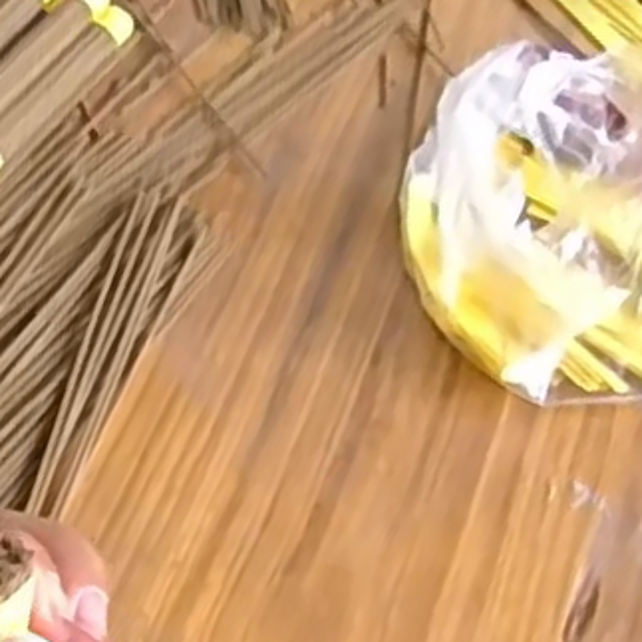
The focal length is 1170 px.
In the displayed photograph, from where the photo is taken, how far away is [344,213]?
2.289ft

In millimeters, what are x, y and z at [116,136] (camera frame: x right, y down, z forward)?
(-123, -111, 706)

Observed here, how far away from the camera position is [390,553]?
551mm

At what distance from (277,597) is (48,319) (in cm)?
19.3

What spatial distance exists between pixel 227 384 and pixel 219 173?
0.155m

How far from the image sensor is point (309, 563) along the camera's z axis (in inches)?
21.41

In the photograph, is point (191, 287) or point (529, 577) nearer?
point (529, 577)

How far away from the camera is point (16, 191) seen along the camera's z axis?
660 millimetres

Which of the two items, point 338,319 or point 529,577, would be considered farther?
point 338,319

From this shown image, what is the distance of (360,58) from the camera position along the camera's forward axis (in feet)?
2.594

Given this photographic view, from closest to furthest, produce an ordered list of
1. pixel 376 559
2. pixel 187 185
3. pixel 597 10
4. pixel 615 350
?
1. pixel 376 559
2. pixel 615 350
3. pixel 187 185
4. pixel 597 10

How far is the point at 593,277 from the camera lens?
632 mm

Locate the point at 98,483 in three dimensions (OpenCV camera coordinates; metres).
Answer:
(-0.107, 0.078, 0.554)

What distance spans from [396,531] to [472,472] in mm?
54

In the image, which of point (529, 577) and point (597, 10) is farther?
point (597, 10)

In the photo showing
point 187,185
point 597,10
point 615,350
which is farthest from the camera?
point 597,10

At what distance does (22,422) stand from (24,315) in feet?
0.219

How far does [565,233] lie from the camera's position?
64.6cm

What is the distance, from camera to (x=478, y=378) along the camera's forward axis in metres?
0.629

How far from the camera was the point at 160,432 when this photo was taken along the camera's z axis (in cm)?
58.0

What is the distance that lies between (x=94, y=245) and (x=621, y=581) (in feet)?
1.069

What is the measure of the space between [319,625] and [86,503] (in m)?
0.124

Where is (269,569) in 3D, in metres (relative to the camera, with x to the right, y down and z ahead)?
(-0.024, 0.116, 0.539)
